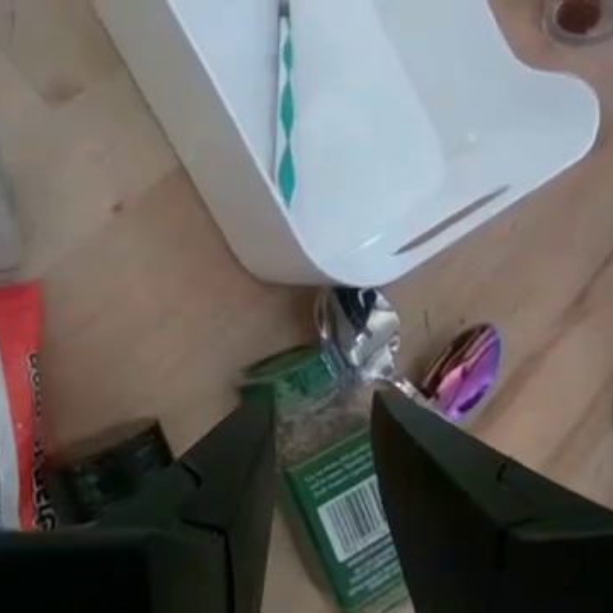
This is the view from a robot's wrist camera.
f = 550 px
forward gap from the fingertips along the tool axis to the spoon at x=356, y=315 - 119 millimeters
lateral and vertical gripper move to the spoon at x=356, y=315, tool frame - right 26 millimeters, then down 24 millimeters
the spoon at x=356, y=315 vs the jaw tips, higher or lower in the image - higher
